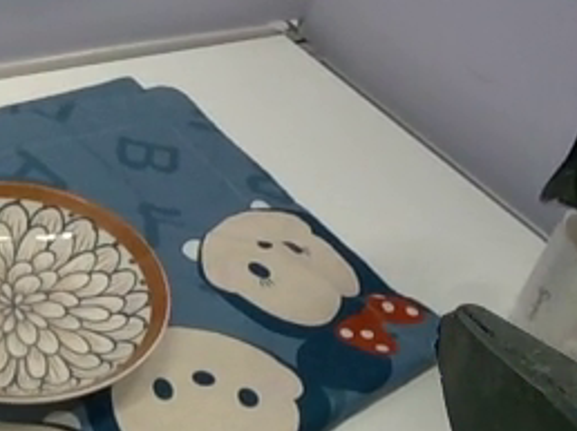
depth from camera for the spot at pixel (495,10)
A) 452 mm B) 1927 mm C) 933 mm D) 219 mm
C)
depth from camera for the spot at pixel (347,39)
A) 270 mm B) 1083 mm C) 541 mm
B)
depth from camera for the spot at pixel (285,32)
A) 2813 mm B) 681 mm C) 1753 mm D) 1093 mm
D)
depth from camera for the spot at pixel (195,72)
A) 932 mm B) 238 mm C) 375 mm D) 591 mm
A)
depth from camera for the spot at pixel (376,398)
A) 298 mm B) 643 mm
B)
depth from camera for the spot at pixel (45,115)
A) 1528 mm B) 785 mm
B)
